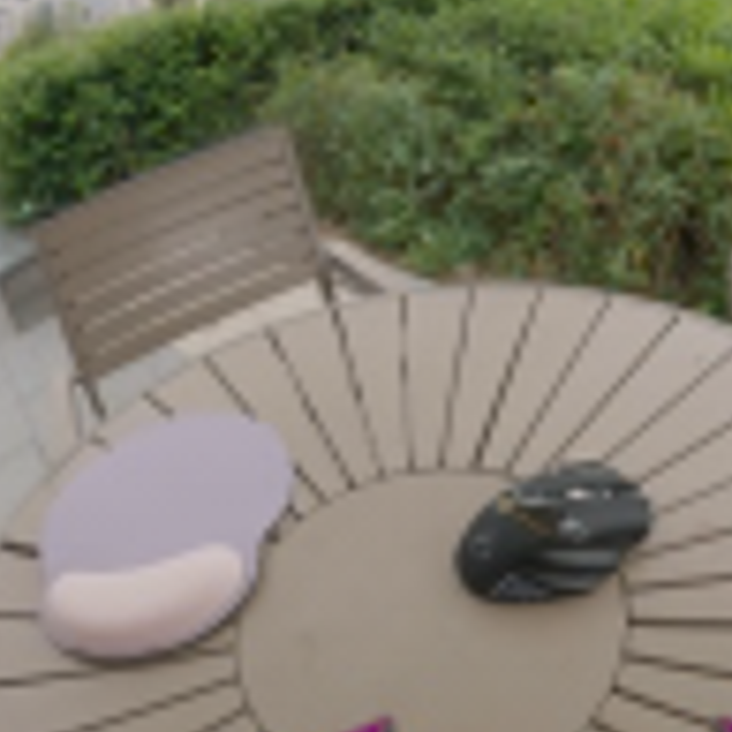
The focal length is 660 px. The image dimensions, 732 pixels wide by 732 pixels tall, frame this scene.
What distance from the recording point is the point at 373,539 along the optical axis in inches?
17.51

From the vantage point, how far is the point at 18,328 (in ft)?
9.460

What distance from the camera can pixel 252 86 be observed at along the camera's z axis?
342.5 centimetres

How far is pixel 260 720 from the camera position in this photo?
348 mm

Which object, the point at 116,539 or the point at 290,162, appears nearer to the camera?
the point at 116,539

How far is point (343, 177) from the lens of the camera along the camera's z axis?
2745 mm

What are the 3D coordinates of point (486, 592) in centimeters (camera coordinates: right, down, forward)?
(7.0, 13.7, 38.0)

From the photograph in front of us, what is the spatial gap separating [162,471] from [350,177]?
2336 mm

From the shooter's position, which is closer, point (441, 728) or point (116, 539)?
point (441, 728)

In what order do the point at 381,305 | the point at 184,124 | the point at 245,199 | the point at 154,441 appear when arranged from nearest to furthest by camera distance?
the point at 154,441 < the point at 381,305 < the point at 245,199 < the point at 184,124

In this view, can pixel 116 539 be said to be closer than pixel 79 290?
Yes

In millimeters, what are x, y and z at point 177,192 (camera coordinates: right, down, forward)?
(-341, -305, 1091)

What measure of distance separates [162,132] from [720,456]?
11.336ft

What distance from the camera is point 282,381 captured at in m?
0.624

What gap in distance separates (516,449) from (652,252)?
5.061 feet

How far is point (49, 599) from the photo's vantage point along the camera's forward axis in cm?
41.8

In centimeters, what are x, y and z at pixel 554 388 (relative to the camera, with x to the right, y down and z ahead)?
(15.8, 1.7, 54.2)

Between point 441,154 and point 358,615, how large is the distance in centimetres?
226.3

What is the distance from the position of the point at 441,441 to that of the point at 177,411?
270 millimetres

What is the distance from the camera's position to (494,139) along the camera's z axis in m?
2.332

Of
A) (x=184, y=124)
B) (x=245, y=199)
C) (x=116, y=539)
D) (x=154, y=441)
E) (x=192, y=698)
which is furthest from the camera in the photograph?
(x=184, y=124)

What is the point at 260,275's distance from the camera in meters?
1.176

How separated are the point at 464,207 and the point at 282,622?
2.140m
